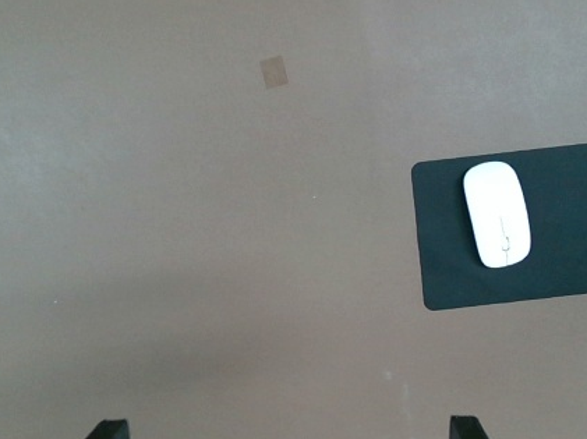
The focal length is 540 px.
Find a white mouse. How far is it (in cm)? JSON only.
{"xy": [494, 195], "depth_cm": 56.1}
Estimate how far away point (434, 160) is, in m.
0.572
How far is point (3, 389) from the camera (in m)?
0.606
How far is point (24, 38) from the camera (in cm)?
55.7
